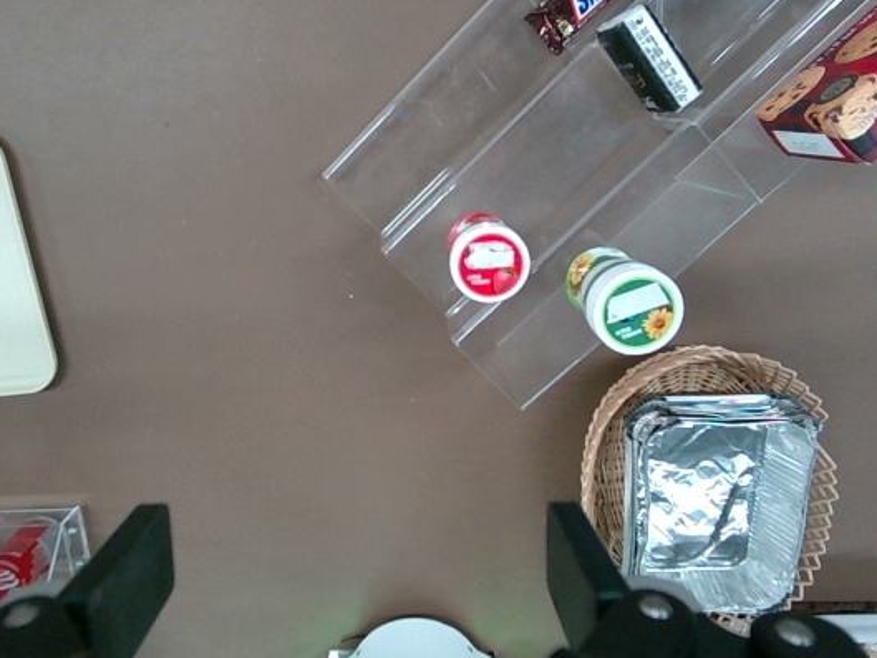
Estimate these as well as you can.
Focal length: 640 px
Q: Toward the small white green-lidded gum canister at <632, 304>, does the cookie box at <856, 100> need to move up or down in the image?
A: down
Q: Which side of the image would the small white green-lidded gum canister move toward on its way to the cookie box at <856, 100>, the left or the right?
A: right
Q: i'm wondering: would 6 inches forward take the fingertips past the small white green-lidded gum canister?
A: nope
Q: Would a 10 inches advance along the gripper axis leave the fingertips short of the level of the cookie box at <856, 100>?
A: nope
